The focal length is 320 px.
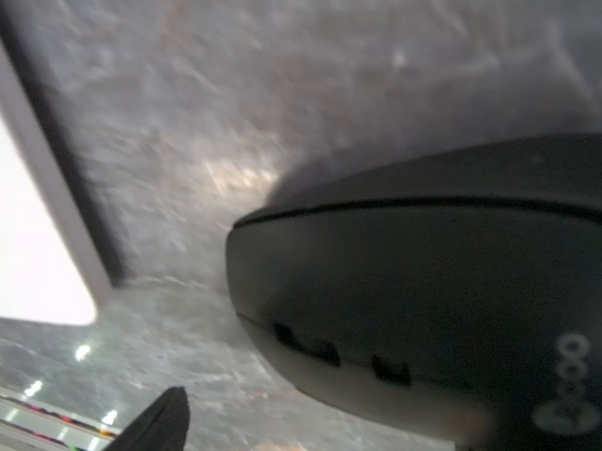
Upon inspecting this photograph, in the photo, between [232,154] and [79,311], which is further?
[79,311]

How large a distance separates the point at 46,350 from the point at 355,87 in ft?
0.544

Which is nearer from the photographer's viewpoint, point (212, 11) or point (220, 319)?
point (212, 11)

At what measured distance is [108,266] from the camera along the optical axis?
110 millimetres

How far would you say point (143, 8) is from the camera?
70mm

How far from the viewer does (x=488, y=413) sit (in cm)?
5.9

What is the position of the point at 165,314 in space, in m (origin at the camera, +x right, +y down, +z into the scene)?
(-0.046, 0.029, 0.113)

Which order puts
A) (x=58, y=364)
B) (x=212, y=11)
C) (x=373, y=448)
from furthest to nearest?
(x=58, y=364)
(x=373, y=448)
(x=212, y=11)

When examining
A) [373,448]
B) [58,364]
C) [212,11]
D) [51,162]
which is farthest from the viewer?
[58,364]

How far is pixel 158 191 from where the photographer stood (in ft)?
0.297

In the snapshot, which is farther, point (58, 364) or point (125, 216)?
point (58, 364)

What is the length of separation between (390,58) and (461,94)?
15 millimetres

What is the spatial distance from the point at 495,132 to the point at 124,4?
8.2cm

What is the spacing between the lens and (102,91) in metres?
0.081

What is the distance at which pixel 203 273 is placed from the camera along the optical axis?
9.9cm

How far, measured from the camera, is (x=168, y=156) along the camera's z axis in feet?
0.278

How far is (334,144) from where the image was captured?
7.1 centimetres

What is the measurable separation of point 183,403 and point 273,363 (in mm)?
32

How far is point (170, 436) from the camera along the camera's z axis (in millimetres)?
91

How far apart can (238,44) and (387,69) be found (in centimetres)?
3.1

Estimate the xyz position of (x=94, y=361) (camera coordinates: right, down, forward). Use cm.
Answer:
(-8.6, 5.3, 13.9)

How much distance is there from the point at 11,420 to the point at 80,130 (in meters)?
0.202

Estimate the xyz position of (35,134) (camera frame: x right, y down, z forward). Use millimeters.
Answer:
(-66, -21, 84)
